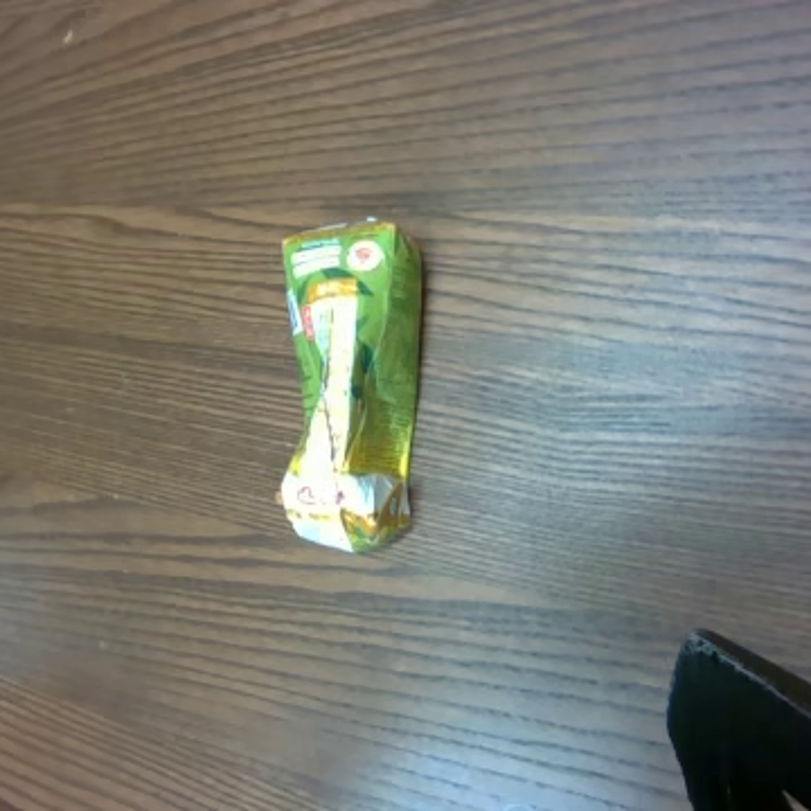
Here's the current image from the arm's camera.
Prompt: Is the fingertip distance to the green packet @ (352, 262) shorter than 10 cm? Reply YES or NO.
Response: NO

